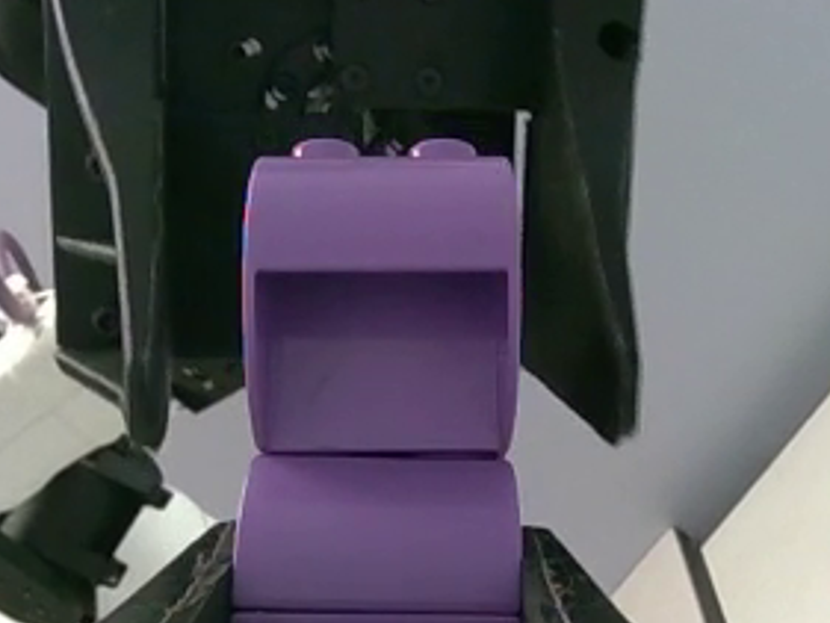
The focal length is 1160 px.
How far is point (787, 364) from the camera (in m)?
0.819
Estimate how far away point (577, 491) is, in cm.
86.6
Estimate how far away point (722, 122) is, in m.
0.763
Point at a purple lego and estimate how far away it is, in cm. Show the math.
Position in the image: (379, 515)
Endpoints: (258, 460), (503, 460)
Size in the image = 503 − 258 = 245 px
True size ≈ 2.9 cm
Depth = focal length × true size ÷ size in the image = 1160 × 2.9 ÷ 245 = 13.7 cm
